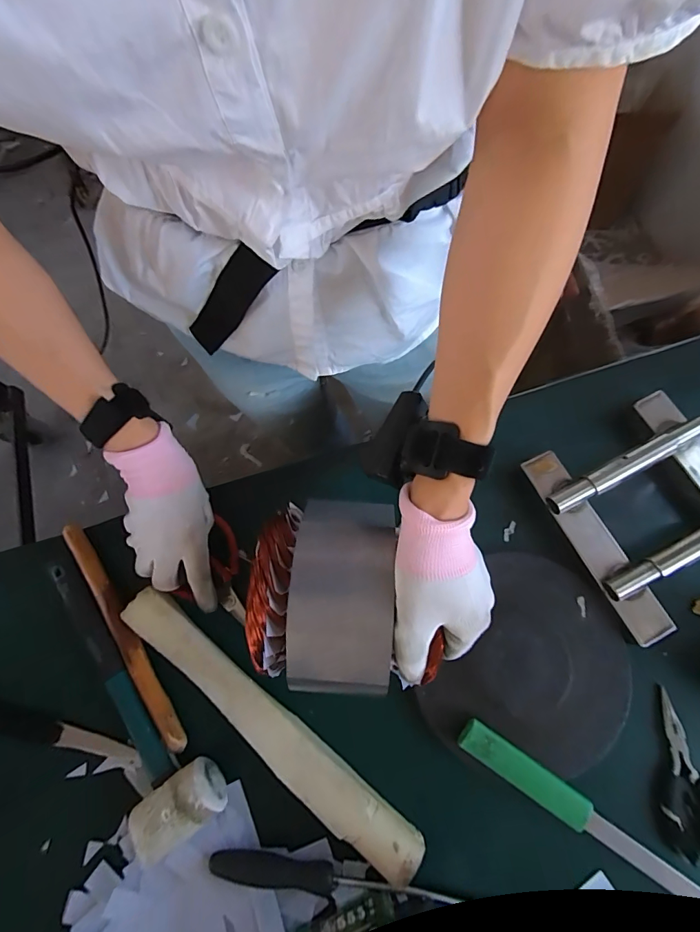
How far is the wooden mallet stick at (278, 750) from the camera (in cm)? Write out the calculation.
Opposite edges: (131, 601), (416, 870)
Physical size ≈ 35.0 cm
Size in the image = √((416 - 131)² + (870 - 601)²) = 392 px
Focal length ≈ 430 px
Depth = focal length · physical size / size in the image = 430 · 35.0 / 392 = 38.4 cm
